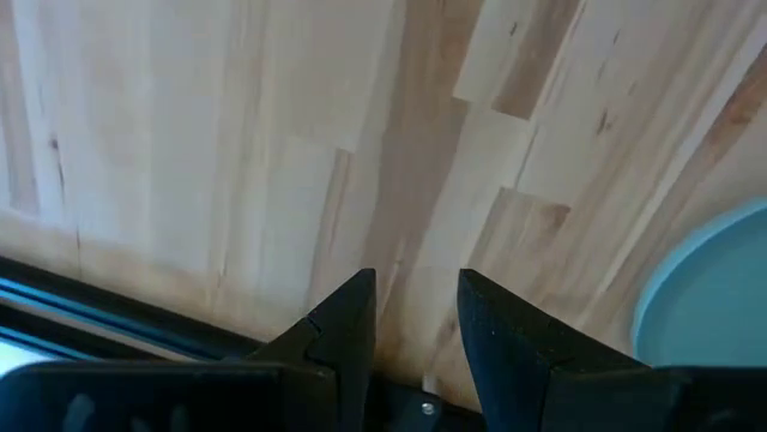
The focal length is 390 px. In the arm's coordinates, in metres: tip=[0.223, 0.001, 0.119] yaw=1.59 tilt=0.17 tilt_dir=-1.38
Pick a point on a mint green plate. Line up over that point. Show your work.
Mint green plate: pixel (701, 306)
Going straight down, the gripper lands at: (441, 170)
Error right in the image ~ 0.163 m
Error up in the image ~ -0.080 m
Image right, in the arm's axes = (cos(yaw), sin(yaw)) = (cos(1.59), sin(1.59)) = (-0.019, 1.000)
Image up, in the arm's axes = (-sin(yaw), cos(yaw)) = (-1.000, -0.019)
Move = error right * image right + error up * image up = 0.163 * (-0.019, 1.000) + (-0.080) * (-1.000, -0.019) = (0.077, 0.165) m
Goal = tip + move = (0.223, 0.001) + (0.077, 0.165) = (0.300, 0.166) m
Distance to move = sqrt(0.077**2 + 0.165**2) = 0.182 m
Lined up before moving (within 0.02 m)? 0.182 >= 0.02, so no
